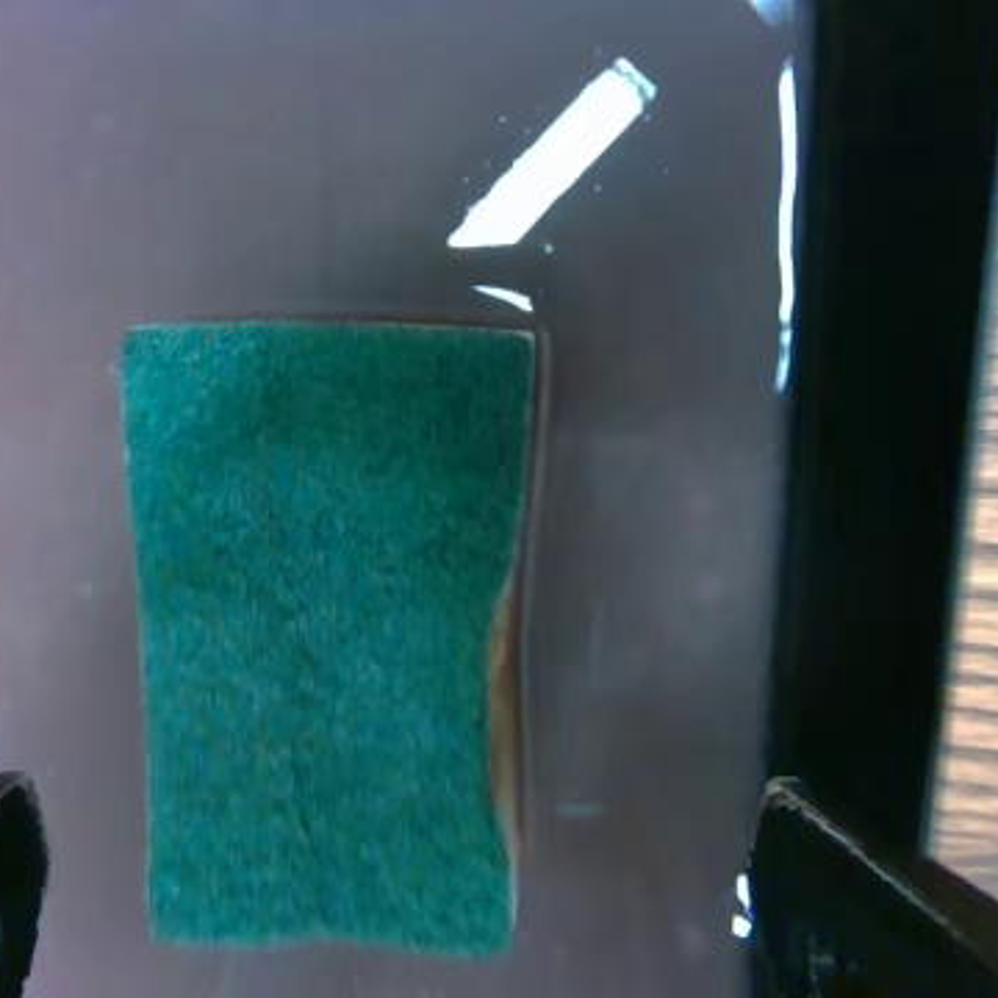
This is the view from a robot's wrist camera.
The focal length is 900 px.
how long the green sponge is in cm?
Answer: 8.7
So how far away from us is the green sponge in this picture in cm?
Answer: 11.7
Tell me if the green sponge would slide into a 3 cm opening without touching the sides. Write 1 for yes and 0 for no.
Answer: 0
